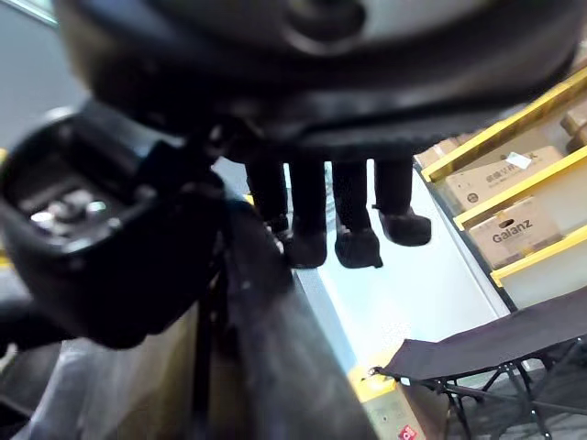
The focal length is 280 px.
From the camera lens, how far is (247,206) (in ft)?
0.279

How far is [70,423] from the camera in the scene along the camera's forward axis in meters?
0.072

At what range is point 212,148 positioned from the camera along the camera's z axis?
0.203 ft

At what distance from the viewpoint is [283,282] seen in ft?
0.243

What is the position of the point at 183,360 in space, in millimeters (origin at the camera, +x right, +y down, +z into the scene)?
(-29, 33, 69)

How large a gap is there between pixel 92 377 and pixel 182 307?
0.040 meters

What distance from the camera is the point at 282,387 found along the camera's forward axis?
5.7 cm

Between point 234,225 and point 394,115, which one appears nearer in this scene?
point 394,115

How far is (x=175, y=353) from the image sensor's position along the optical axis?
0.069m

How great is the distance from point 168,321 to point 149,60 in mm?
54

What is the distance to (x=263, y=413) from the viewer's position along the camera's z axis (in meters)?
0.056

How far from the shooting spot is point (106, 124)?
0.175ft

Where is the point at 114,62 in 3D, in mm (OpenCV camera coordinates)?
(-30, -26, 44)

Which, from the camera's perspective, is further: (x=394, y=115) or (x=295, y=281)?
(x=295, y=281)

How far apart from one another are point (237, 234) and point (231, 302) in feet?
0.062

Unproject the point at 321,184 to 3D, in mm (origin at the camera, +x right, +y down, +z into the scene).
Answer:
(7, -15, 100)

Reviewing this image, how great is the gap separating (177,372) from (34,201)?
0.160 feet

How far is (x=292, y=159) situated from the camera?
71 mm

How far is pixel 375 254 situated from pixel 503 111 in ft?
0.244

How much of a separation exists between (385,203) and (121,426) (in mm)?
111

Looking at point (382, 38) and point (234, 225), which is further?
point (234, 225)
